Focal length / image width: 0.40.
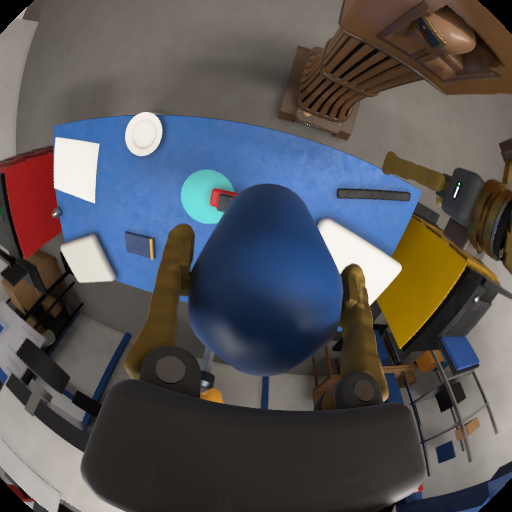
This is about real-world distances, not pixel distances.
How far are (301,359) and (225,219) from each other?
0.09 metres

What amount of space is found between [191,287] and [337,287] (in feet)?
0.23

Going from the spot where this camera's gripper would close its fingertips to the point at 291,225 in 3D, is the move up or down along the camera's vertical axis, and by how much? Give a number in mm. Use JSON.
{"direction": "up", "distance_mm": 19}

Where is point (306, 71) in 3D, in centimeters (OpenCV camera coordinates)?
(26.7, -97.5, 74.2)

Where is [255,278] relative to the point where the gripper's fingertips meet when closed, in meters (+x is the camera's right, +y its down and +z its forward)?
(-0.009, 0.005, -0.059)

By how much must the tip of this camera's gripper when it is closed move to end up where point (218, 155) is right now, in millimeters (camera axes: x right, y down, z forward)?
(-125, -315, 438)

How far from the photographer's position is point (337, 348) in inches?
88.47

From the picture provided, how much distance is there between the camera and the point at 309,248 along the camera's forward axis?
8.9 centimetres

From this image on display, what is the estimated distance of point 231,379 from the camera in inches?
97.75

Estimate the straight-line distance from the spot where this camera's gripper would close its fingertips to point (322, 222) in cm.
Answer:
54.8

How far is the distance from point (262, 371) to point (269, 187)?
0.461 feet

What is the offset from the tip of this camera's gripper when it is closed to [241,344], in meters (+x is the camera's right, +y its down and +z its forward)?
(-0.015, 0.031, -0.060)

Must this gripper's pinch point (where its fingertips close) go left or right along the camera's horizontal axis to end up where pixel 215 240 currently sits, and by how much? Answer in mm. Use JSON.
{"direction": "left", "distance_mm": 29}

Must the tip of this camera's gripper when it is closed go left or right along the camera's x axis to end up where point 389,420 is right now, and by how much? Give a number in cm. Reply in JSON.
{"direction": "right", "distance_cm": 2.7}

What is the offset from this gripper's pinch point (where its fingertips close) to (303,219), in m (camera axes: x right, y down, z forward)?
(0.019, -0.025, -0.017)

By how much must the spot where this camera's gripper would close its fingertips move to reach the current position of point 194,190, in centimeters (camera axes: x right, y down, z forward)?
(-21.4, -22.2, 49.9)

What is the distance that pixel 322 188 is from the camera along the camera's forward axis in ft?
1.99

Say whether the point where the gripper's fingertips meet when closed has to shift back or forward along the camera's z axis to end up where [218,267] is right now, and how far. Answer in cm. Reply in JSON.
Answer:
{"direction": "back", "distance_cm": 5.1}

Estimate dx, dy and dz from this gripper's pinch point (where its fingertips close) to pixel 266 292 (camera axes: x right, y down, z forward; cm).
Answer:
(-0.5, 1.0, -6.0)

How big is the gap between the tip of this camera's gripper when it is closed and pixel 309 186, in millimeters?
547
